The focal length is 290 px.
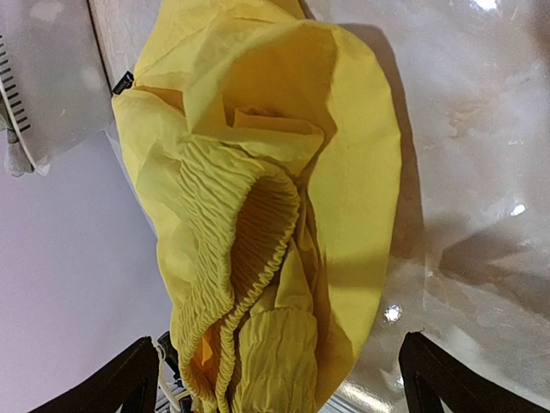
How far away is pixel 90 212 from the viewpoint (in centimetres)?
59.0

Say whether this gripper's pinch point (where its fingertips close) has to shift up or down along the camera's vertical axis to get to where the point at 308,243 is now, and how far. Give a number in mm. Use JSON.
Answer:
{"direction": "up", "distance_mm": 36}

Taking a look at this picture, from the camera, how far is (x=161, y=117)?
0.507ft

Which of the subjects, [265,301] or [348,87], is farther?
[265,301]

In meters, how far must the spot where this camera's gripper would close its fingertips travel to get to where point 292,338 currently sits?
0.023

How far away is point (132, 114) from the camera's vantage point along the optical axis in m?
0.181

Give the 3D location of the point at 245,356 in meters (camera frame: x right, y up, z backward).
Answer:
(-0.014, -0.068, -0.120)

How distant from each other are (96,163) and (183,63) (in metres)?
0.568

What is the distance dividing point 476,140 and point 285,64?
0.220 feet

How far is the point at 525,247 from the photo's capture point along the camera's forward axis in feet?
0.234

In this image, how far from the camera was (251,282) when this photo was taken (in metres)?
0.124

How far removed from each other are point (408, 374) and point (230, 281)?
84 millimetres

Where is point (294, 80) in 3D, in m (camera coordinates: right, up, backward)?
(0.006, 0.044, -0.097)

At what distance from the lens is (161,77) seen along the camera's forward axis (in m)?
0.174

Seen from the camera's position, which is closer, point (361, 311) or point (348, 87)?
point (348, 87)

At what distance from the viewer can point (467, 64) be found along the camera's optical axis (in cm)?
6.3

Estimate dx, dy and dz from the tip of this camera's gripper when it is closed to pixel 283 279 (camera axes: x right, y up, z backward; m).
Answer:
(0.002, 0.021, -0.029)

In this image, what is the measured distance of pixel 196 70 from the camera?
0.105 m

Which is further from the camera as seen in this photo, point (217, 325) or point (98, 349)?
point (98, 349)

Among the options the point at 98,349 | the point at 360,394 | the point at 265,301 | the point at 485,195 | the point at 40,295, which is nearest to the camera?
the point at 485,195

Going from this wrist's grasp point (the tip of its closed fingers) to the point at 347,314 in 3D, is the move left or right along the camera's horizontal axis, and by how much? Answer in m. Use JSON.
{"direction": "right", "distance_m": 0.029}

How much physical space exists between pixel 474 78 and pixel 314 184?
71 millimetres

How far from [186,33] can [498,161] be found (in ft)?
0.540

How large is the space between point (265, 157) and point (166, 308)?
29.65 inches

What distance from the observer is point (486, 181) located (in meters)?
0.075

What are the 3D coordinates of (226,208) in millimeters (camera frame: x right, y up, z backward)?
(-19, -1, -112)

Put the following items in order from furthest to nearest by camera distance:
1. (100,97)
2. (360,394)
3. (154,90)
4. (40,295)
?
(40,295), (100,97), (360,394), (154,90)
